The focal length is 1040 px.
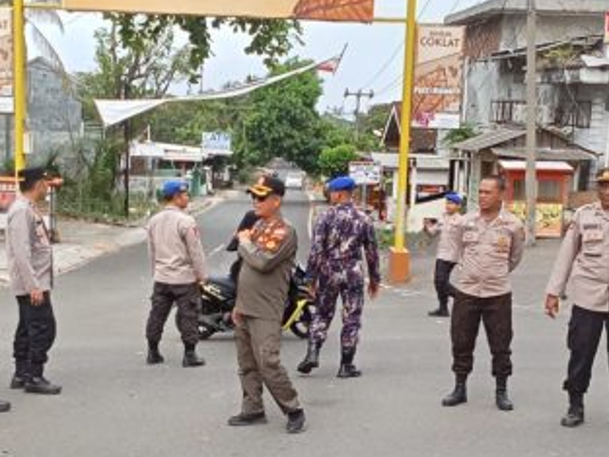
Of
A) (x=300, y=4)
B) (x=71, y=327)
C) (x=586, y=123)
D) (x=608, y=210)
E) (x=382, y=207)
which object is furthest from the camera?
(x=382, y=207)

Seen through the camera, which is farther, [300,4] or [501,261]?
[300,4]

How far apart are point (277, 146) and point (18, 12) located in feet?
168

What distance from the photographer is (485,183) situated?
7.44 metres

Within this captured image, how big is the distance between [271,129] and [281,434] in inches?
2325

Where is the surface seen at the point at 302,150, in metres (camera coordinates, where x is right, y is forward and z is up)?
(-0.13, 65.82, 4.89)

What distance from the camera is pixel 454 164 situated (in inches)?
1115

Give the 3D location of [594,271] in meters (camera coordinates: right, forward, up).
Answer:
(1.88, 6.75, -0.28)

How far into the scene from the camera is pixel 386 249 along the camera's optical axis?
23109 mm

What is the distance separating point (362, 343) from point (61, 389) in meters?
3.52

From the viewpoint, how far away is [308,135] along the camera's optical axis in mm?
65795

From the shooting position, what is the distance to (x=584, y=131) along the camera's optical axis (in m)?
25.6

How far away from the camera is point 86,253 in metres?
21.6

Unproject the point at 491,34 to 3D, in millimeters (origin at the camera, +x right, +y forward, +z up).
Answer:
(5878, 33075, 6112)

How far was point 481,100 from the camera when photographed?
3387 cm

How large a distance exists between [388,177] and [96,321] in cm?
2423

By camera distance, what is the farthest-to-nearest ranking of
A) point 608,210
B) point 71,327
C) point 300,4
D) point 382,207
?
point 382,207
point 300,4
point 71,327
point 608,210

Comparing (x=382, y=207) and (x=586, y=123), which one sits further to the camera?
(x=382, y=207)

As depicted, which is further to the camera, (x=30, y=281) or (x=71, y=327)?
(x=71, y=327)

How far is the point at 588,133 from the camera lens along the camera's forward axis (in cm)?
2547

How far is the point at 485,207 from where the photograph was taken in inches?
293

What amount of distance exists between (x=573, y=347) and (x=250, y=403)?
215 centimetres

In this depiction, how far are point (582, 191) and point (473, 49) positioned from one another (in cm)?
1131
